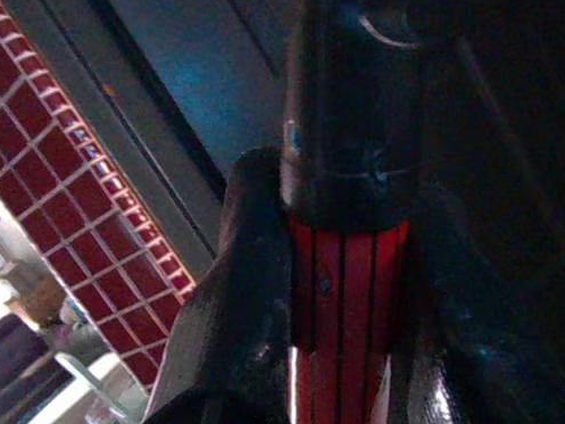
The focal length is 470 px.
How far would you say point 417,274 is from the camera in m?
0.070

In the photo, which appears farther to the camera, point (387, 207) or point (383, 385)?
point (383, 385)

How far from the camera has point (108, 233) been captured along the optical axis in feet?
1.766

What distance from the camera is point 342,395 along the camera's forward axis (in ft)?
0.277

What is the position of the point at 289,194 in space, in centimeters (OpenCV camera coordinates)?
(0.1, -0.3, 7.0)

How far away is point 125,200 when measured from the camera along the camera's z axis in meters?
0.536

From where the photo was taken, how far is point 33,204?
554 mm

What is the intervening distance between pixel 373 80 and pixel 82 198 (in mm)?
530

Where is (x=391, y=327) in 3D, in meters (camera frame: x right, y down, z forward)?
(0.018, 0.019, 0.078)

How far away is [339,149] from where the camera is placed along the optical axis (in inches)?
2.45

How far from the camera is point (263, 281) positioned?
0.213 feet

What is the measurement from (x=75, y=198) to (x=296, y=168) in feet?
1.722

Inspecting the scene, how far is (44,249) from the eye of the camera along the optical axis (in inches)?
22.51

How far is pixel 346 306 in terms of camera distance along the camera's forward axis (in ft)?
0.242

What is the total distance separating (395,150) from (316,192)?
1.3 centimetres

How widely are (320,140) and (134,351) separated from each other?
1.923 ft

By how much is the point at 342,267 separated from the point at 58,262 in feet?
1.885

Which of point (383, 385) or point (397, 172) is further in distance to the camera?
point (383, 385)

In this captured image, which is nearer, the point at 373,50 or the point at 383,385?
the point at 373,50

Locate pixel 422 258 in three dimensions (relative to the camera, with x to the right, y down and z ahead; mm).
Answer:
(21, 7, 70)
